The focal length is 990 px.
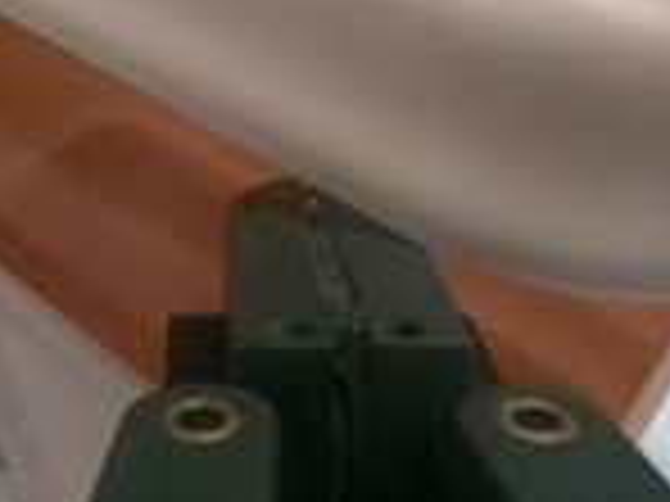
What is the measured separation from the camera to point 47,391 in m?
0.139

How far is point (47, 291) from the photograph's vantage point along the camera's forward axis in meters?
0.113

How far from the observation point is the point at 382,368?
0.259ft

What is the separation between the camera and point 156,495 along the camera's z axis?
0.062 m

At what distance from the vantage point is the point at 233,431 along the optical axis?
6.9 centimetres

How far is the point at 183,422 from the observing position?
0.232 ft

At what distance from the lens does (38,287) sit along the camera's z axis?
0.373 feet

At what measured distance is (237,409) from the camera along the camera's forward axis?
0.232 feet

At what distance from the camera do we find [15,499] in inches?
7.59
